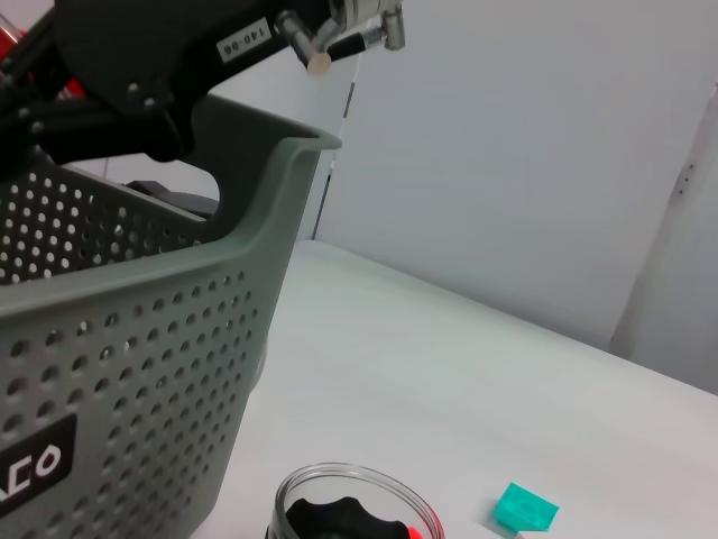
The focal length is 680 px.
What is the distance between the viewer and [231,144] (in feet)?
1.082

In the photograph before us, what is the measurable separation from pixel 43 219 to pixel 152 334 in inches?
8.24

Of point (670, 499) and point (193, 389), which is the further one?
point (670, 499)

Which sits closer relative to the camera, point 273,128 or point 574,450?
point 273,128

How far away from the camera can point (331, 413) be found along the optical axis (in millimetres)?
463

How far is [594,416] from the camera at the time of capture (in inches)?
23.11

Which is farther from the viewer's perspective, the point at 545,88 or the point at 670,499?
the point at 545,88

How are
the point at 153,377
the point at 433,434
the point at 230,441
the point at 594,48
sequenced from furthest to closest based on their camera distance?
1. the point at 594,48
2. the point at 433,434
3. the point at 230,441
4. the point at 153,377

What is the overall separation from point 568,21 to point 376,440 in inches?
21.42

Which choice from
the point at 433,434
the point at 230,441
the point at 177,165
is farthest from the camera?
the point at 177,165

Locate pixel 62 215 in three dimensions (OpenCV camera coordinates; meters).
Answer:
(-0.159, -0.032, 0.378)

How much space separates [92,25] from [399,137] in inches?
24.72

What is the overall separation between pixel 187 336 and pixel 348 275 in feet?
1.820

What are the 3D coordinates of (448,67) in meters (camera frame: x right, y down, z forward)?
(0.113, -0.242, 0.807)

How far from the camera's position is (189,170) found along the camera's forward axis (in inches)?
24.58

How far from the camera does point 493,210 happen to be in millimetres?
825

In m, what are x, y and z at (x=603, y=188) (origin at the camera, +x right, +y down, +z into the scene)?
(0.286, -0.098, 0.784)

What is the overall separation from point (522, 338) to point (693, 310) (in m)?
0.211

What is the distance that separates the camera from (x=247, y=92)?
651 mm

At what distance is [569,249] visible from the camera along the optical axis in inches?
31.85

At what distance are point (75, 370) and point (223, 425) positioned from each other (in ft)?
0.392

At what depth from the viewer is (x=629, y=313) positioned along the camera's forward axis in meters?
0.804

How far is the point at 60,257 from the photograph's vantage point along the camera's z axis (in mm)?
382
